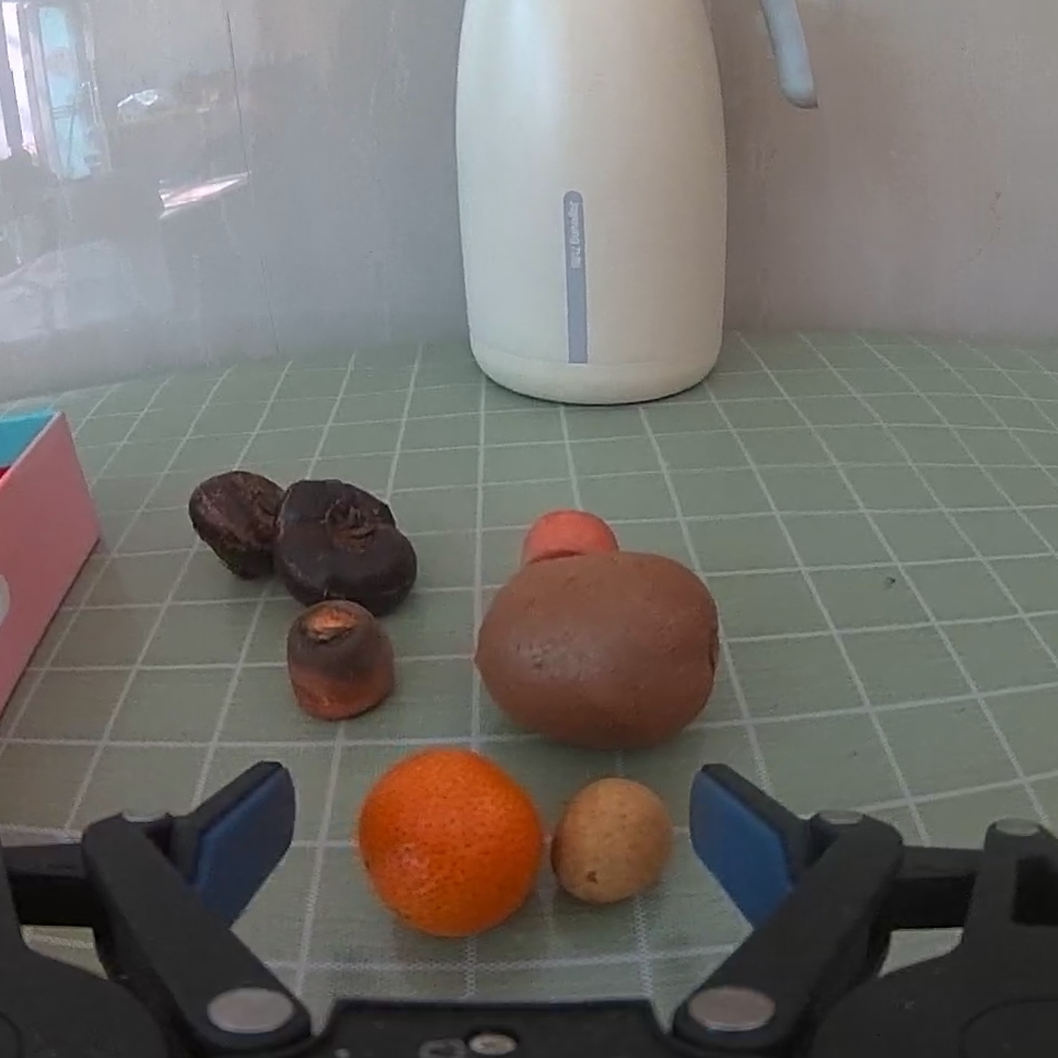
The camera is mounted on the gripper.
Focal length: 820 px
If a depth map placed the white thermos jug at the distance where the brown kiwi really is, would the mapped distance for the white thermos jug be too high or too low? too low
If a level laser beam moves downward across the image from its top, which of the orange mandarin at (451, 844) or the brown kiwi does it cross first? the brown kiwi
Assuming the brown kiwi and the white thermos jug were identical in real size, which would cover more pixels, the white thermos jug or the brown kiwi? the brown kiwi
